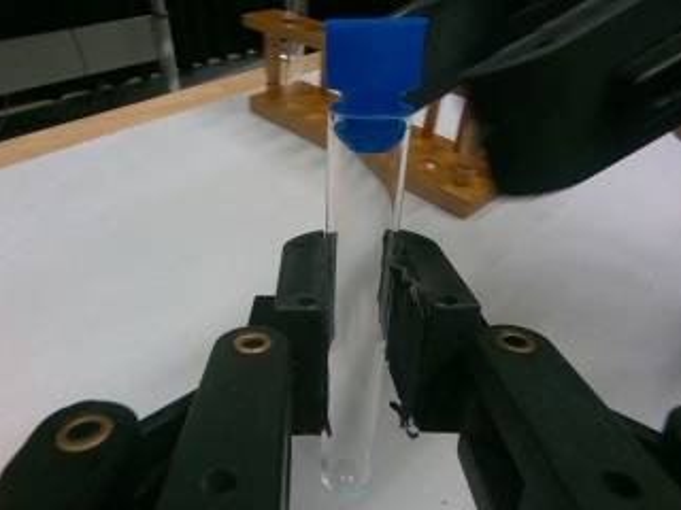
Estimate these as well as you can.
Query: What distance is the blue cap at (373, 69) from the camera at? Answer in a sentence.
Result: The range from the camera to the blue cap at (373, 69) is 6.3 centimeters.
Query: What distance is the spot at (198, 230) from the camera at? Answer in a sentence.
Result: The range from the camera to the spot at (198, 230) is 29.2 centimeters.
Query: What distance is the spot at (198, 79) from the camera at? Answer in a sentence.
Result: The range from the camera to the spot at (198, 79) is 217.6 centimeters.
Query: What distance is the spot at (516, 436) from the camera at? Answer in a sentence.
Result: The range from the camera to the spot at (516, 436) is 5.8 centimeters.
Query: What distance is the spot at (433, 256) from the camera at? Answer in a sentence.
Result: The range from the camera to the spot at (433, 256) is 9.1 centimeters.
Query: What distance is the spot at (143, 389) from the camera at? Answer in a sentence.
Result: The range from the camera to the spot at (143, 389) is 20.1 centimeters.
